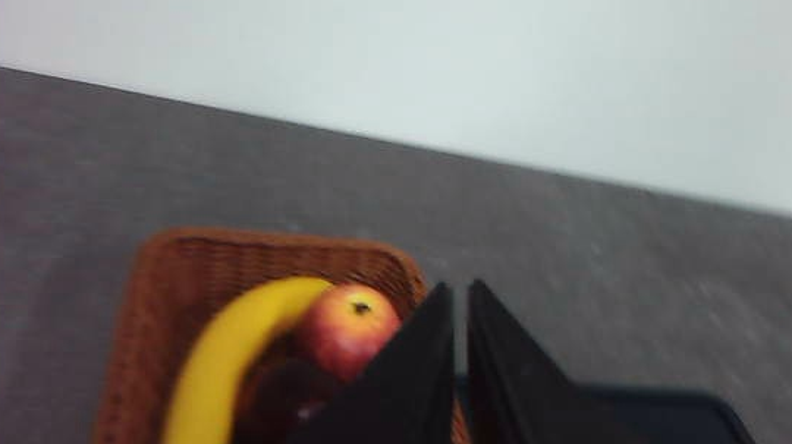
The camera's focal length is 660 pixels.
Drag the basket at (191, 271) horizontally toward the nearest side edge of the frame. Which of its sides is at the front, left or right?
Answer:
left
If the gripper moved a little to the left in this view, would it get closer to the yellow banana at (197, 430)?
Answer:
yes
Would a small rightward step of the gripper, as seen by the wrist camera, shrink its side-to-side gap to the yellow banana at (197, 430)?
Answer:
no
